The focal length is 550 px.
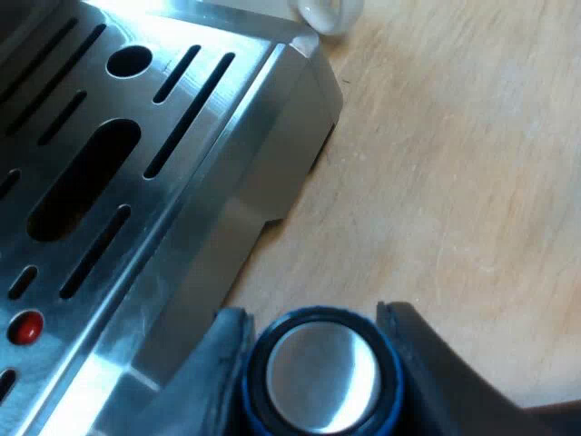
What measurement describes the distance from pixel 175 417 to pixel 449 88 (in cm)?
20.7

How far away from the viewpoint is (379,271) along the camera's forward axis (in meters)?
0.204

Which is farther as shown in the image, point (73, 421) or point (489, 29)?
point (489, 29)

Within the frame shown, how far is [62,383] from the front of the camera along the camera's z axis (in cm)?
14.9

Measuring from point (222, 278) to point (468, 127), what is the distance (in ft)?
0.400

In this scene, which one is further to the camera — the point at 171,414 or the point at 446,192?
the point at 446,192

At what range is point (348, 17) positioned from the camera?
0.270 metres

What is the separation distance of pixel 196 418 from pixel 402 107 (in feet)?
0.625

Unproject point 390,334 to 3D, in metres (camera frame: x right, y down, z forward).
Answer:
(0.017, 0.019, 0.103)

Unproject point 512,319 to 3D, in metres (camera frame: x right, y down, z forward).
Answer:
(0.074, 0.030, 0.192)

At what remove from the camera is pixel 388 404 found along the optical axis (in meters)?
0.087

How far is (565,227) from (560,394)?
0.063m

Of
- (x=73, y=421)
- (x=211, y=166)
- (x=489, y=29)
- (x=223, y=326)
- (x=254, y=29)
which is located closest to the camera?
(x=223, y=326)

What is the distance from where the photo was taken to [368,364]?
0.089 metres

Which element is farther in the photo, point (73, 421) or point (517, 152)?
point (517, 152)

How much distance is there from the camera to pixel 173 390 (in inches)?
3.42

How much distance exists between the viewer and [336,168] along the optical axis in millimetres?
228

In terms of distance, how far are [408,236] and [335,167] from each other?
0.043 m

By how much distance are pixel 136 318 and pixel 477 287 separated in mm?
117

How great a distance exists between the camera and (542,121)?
0.233 m

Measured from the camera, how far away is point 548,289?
7.73 inches

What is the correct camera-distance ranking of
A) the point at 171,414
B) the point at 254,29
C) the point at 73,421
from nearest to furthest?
the point at 171,414 < the point at 73,421 < the point at 254,29

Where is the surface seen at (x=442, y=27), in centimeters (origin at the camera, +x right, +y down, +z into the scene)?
(6.9, -9.7, 26.4)
